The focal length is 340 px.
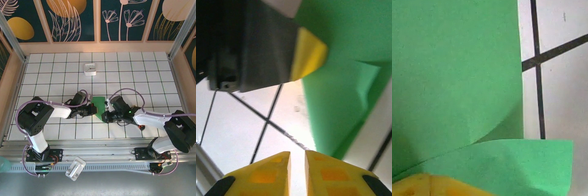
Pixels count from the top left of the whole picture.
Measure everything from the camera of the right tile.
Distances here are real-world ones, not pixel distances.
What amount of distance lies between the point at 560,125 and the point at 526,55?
4.4cm

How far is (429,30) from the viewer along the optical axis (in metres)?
0.091

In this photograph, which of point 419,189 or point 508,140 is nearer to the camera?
point 419,189

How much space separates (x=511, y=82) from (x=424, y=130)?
1.71 inches

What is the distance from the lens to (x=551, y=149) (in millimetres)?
119

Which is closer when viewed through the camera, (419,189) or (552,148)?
(419,189)

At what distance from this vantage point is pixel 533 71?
138 mm

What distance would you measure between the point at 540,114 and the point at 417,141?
6.7 cm

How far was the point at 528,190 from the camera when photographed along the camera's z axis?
0.122 meters

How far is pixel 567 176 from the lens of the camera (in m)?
0.123

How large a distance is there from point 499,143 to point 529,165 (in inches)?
0.52

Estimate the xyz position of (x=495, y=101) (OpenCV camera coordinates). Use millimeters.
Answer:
(1, 1, 120)

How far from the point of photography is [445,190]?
3.24 inches

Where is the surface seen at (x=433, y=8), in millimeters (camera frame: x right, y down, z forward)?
(-16, -25, 92)

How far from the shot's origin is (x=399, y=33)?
0.273 ft

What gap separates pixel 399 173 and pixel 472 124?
31 mm

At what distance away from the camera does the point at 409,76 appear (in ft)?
0.288

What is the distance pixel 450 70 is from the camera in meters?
0.100

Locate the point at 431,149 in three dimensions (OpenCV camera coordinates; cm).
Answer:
(-1.7, 1.5, 9.8)

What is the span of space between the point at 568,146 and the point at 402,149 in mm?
58
